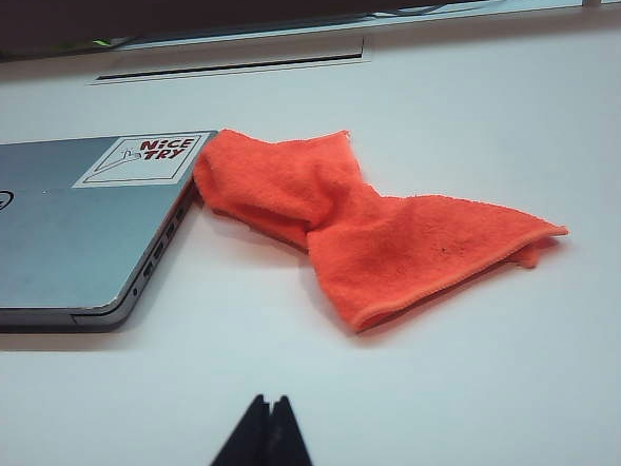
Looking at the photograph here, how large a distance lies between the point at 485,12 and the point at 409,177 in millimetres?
464

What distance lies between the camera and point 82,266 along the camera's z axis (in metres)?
0.306

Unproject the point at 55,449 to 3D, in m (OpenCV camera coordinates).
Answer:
(-0.121, 0.103, 0.231)

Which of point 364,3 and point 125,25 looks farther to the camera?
point 125,25

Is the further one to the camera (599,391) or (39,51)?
(39,51)

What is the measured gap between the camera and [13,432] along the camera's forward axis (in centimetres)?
24.1

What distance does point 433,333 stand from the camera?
0.838ft

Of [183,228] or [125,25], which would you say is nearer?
[183,228]

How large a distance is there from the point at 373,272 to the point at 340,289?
2.4 centimetres

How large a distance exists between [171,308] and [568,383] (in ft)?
0.721

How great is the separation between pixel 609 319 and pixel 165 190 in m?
0.302

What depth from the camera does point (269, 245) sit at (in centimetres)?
33.4

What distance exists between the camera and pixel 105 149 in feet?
1.450

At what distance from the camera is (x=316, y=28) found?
74.2 cm

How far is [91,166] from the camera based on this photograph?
1.370ft

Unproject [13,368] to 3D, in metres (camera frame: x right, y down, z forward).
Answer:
(-0.167, 0.076, 0.274)

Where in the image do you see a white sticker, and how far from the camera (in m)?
[143,159], 0.414 m

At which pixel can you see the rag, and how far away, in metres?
(353, 219), 0.296 metres

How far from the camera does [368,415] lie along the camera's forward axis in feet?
0.732
